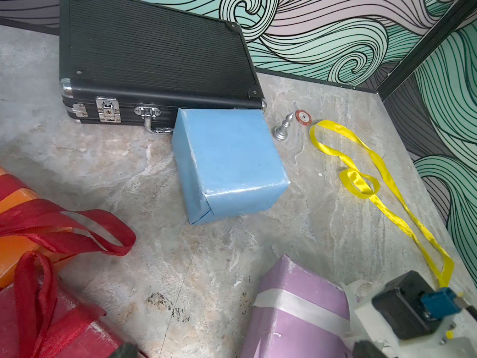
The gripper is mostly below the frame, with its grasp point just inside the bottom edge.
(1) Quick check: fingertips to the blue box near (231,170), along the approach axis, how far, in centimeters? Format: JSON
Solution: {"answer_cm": 23.9}
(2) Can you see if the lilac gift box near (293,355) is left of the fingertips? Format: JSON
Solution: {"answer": false}
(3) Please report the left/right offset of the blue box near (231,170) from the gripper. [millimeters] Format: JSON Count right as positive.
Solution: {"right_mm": -17}
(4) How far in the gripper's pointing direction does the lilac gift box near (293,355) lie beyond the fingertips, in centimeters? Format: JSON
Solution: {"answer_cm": 9.6}
